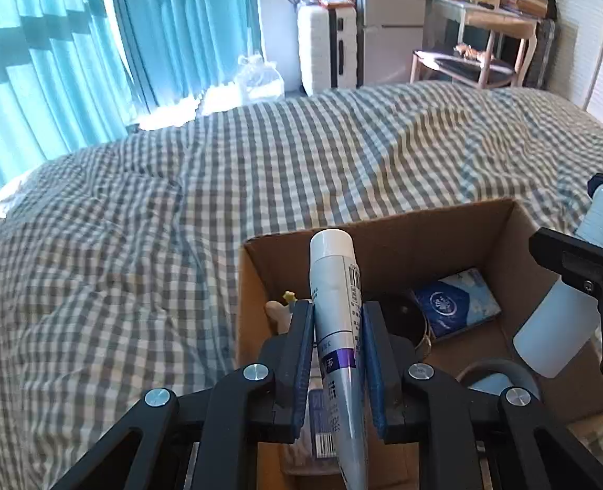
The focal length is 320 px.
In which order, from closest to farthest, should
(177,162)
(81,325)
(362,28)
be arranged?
(81,325), (177,162), (362,28)

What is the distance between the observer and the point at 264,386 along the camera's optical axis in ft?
0.249

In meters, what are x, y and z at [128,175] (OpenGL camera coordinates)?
(-0.277, 0.105, -0.451)

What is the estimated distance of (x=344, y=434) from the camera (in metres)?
0.089

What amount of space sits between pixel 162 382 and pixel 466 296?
0.906 ft

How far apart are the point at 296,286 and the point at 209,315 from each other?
0.326ft

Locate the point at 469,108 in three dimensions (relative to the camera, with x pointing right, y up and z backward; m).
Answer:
(0.288, 0.236, -0.470)

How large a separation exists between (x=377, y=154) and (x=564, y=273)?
327mm

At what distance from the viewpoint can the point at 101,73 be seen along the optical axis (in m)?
1.288

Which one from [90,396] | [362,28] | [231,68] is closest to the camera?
[90,396]

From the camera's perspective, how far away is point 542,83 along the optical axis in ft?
6.052

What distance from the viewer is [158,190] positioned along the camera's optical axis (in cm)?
41.9

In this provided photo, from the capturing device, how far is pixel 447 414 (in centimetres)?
6.1

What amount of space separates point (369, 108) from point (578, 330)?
46.1 cm

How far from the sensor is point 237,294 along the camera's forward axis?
0.200m

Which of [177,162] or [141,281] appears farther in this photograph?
[177,162]

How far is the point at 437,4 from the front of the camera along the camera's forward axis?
1.565 metres

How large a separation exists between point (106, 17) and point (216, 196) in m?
1.912

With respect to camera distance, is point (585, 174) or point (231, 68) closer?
point (585, 174)

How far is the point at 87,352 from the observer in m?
0.227

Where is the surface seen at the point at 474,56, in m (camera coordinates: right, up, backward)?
(0.867, 0.968, -1.278)

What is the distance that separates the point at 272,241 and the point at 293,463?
15.5 centimetres

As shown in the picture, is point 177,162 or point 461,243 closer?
point 461,243
